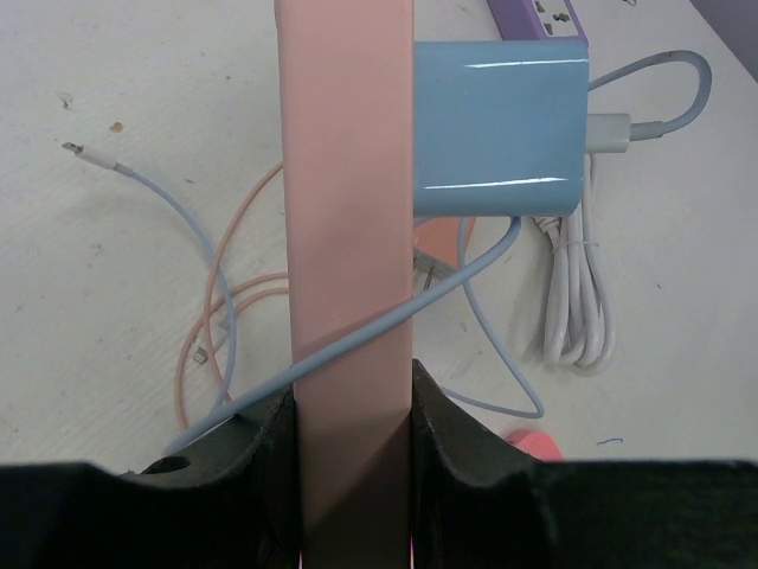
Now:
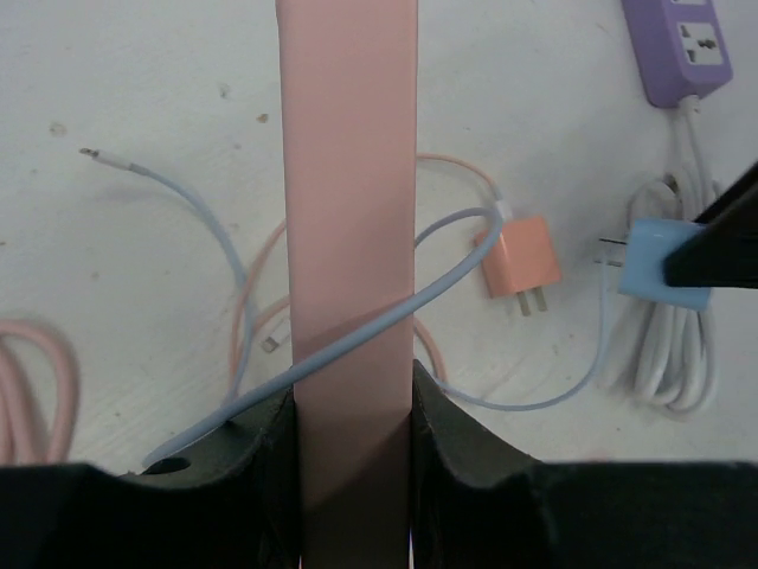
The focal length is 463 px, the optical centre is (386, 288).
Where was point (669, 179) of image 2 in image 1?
hidden
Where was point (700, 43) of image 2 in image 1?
[555, 17]
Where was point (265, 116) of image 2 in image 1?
[120, 126]
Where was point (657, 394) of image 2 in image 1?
[564, 354]
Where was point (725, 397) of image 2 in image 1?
[628, 347]
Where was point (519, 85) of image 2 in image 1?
hidden
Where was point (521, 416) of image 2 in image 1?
hidden
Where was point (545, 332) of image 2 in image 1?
[451, 312]
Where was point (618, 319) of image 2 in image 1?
[520, 288]
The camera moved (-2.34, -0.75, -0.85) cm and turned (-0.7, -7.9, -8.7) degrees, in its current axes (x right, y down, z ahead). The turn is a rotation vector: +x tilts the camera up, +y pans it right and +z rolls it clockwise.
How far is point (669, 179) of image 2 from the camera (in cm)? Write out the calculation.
Match in image 1: hidden, so can't triangulate
Depth ≈ 31.5 cm
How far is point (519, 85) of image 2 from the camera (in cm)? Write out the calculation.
Match in image 1: hidden, so can't triangulate
Depth ≈ 32.5 cm
